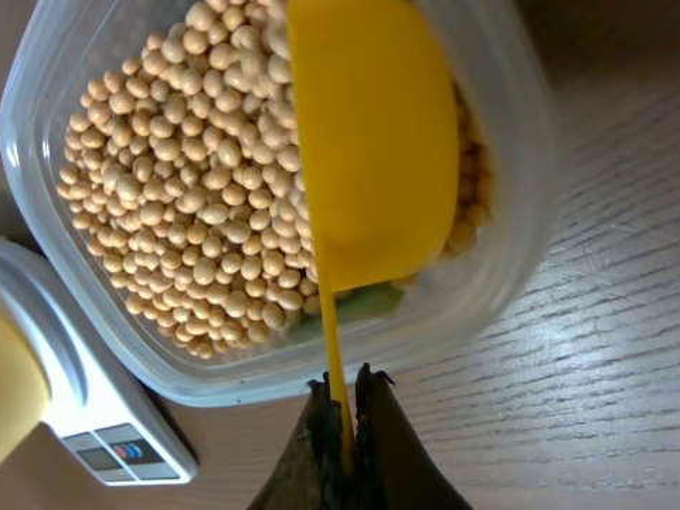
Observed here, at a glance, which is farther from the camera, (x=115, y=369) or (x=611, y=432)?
(x=115, y=369)

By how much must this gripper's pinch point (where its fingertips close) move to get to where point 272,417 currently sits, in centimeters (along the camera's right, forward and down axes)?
(-3.8, 17.1, 5.9)

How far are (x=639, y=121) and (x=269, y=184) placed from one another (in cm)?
10.2

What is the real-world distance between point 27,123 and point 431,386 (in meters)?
0.176

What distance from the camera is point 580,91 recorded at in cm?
12.8

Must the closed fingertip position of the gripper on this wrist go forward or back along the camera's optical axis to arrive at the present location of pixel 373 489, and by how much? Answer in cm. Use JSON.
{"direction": "back", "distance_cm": 3.4}

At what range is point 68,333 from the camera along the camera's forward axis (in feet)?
0.987

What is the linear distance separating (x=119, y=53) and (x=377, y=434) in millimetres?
123

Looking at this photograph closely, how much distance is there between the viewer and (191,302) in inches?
6.07

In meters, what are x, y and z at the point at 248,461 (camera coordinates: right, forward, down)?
(-0.059, 0.299, 0.134)

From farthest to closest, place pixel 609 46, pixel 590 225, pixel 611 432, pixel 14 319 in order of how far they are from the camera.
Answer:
pixel 14 319
pixel 611 432
pixel 590 225
pixel 609 46

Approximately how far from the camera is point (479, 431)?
0.636 ft

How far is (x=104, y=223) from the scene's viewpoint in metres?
0.160

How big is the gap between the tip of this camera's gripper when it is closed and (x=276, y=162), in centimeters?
6.9

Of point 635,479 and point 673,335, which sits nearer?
point 673,335

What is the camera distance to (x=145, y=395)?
1.051 ft

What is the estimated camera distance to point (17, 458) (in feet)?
1.913

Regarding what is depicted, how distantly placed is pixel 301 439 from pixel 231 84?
9.3cm

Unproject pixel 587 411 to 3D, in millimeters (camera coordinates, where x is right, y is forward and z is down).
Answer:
(89, 166, 57)

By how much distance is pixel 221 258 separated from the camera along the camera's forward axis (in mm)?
141

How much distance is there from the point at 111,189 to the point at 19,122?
33 millimetres

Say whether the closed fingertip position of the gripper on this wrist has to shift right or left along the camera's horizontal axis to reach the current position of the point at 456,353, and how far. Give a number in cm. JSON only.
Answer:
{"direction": "right", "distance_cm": 4.7}

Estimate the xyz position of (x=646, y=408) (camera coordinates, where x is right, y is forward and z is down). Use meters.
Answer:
(0.104, 0.154, 0.052)

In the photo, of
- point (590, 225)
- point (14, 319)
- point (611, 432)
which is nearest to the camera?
point (590, 225)

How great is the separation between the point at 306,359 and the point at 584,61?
0.110m

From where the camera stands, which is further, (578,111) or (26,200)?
(26,200)

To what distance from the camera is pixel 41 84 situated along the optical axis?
13.1 centimetres
